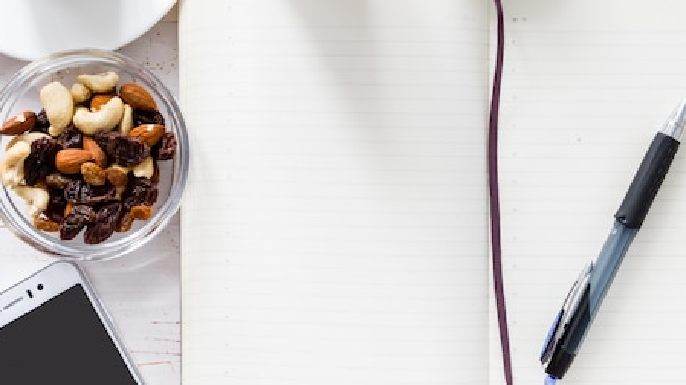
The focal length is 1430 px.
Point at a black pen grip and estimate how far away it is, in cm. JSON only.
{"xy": [647, 181], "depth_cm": 61.2}
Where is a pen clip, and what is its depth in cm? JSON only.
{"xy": [566, 312], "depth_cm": 61.7}
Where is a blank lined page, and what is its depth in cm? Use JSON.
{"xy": [336, 210], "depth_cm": 62.2}
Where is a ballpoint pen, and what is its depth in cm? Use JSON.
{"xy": [611, 249], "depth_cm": 61.7}
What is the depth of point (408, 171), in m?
0.62
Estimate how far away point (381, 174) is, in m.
0.62
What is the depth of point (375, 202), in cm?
62.1
